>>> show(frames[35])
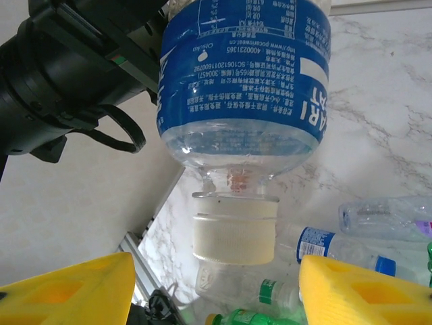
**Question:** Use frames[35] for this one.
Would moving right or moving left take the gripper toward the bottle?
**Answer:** Right

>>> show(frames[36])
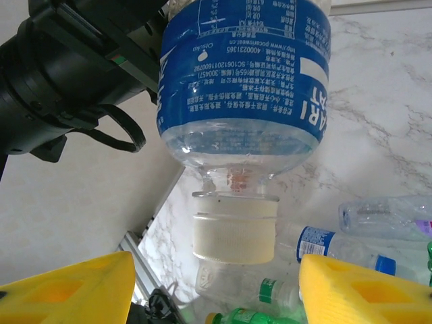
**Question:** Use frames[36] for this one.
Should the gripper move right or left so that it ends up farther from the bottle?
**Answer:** Left

